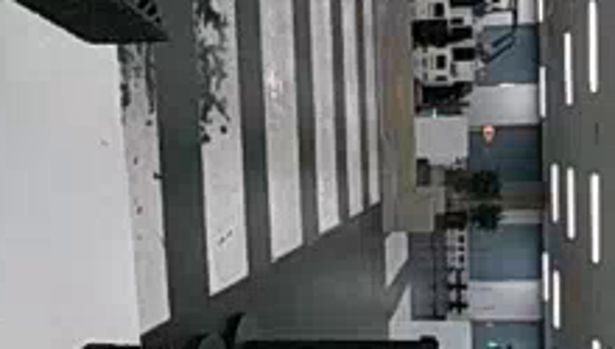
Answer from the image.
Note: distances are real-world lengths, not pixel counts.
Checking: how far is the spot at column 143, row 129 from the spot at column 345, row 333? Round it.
306 centimetres
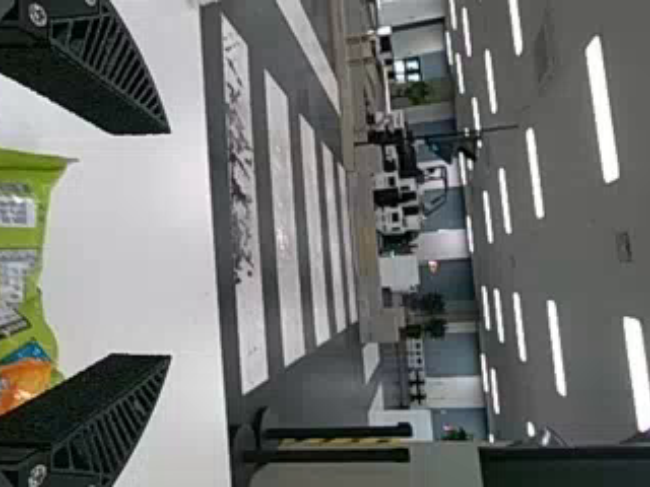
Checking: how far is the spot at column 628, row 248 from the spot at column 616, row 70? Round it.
145 centimetres
